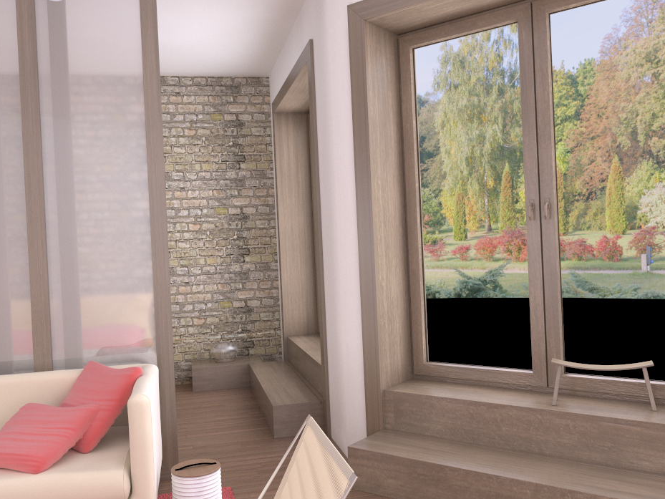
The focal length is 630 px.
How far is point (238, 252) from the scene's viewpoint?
679 centimetres

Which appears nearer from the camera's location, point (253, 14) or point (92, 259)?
point (92, 259)

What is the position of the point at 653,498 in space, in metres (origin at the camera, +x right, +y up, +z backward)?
(1.38, -1.07, -2.74)

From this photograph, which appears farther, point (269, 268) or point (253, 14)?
point (269, 268)

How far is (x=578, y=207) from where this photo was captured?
356cm

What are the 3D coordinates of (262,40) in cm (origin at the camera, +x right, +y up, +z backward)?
(-63, 186, -565)

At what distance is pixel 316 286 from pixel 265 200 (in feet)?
3.67

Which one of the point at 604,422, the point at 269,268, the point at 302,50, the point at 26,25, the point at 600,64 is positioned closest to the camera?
the point at 604,422

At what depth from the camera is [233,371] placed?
634 centimetres

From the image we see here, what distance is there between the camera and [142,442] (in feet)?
9.31

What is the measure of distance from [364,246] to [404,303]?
52 centimetres

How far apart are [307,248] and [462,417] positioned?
10.5 feet

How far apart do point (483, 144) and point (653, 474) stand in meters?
2.00

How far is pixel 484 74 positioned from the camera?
3863 mm

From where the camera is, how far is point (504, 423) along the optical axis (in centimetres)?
347

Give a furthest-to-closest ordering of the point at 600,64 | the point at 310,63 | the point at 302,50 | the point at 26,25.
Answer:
1. the point at 302,50
2. the point at 310,63
3. the point at 26,25
4. the point at 600,64

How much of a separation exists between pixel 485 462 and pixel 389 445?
1.87 ft

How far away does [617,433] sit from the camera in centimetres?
313

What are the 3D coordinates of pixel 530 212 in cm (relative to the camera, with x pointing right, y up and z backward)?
(113, 21, -365)

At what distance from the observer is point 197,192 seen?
6.70 meters

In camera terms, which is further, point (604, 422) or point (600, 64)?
point (600, 64)

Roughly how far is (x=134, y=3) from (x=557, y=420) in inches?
134

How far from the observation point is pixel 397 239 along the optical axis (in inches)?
163
